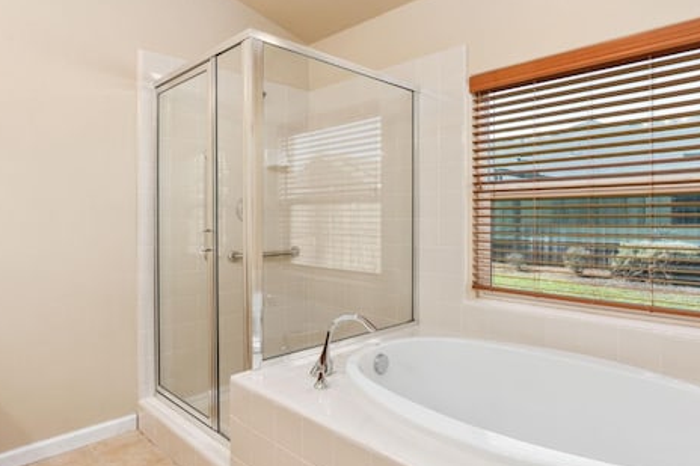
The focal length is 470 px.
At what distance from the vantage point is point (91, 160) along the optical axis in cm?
254

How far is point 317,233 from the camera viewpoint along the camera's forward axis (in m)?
2.35

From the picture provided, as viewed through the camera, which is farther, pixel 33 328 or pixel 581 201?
pixel 33 328

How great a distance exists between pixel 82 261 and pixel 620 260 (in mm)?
2589

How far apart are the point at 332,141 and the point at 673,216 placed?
1.56 meters

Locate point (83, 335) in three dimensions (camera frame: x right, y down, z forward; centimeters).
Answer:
(-136, 52, 255)

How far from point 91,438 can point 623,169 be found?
290 cm

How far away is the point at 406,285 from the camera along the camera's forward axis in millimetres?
2637

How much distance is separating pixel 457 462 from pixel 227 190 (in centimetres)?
148

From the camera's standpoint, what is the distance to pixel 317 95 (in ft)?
7.40

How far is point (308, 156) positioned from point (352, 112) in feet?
1.23

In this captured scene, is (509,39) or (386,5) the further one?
(386,5)

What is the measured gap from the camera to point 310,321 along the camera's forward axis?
2232 millimetres

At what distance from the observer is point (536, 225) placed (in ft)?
7.16

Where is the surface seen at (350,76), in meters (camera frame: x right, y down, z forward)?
(0.01, -0.81, 2.40)

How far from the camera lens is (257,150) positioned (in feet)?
6.52

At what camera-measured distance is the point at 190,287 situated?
96.2 inches

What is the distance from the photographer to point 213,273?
2258 mm

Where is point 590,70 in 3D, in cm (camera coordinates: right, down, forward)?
(106, -72, 195)

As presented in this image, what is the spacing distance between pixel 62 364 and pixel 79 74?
1.46 metres

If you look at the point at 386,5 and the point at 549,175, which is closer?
the point at 549,175
